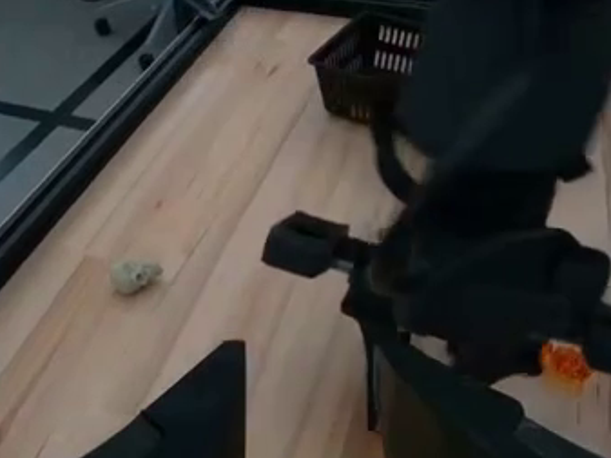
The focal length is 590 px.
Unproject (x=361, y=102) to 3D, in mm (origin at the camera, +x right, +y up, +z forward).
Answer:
(46, 105, 504)

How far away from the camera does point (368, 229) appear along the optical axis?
0.431 meters

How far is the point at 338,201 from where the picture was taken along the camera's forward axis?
45.3cm

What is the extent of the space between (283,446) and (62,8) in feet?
9.242

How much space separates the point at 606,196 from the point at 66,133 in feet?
6.049

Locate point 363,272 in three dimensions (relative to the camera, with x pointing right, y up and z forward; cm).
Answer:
(2.7, -2.1, 27.8)

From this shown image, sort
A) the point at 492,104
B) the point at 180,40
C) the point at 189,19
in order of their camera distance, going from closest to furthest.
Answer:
the point at 492,104 → the point at 180,40 → the point at 189,19

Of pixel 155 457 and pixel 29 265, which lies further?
pixel 29 265

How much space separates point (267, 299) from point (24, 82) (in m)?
2.166

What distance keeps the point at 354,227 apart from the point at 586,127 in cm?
25.2

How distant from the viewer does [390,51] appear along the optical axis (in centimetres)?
57.2

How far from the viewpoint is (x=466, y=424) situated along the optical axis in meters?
0.072

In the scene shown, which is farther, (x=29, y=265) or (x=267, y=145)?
(x=267, y=145)

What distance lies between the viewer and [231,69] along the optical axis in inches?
23.61

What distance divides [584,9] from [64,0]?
2959 millimetres

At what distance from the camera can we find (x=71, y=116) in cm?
202.0

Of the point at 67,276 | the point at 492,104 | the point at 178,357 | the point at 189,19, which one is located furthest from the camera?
the point at 189,19

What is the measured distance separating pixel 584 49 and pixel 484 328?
0.319 feet

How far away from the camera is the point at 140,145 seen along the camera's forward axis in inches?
19.78

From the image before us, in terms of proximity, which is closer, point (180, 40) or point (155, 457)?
point (155, 457)

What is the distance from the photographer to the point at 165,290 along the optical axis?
15.17 inches

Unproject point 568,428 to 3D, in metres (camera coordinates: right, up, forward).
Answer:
(0.143, -0.109, 0.320)

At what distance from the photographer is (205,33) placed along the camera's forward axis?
0.628 m
